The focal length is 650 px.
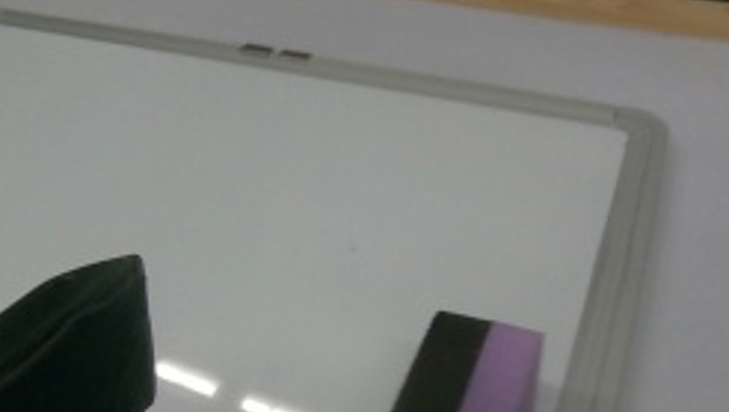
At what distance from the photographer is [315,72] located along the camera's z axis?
357mm

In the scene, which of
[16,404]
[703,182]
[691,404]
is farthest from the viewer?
[703,182]

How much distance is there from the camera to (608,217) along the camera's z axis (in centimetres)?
25.5

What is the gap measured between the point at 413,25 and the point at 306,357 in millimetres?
253

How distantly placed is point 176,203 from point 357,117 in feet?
0.317

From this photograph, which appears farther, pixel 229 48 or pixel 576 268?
pixel 229 48

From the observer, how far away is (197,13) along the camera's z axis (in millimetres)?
448

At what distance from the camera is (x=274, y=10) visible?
17.37 inches

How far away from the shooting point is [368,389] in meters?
0.210

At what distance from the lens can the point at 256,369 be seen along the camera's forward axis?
0.723 feet

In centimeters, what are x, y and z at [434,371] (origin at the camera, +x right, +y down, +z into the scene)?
(1.7, 4.0, 15.4)

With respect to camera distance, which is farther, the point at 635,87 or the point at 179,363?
the point at 635,87

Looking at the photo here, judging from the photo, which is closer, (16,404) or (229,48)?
(16,404)

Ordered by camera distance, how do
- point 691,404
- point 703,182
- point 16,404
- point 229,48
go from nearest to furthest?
point 16,404
point 691,404
point 703,182
point 229,48

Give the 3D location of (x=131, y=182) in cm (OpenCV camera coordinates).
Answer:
(-10.6, -1.0, 30.3)

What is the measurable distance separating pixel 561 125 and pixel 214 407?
0.199 metres

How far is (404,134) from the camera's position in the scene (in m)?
0.309

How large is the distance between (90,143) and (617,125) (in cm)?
25.7

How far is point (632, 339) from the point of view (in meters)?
0.213

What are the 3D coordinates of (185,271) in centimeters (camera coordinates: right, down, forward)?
(-7.0, 2.6, 25.7)

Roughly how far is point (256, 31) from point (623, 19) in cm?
24.0

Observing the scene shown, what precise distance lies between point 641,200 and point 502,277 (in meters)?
0.073

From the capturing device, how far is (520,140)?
0.978ft
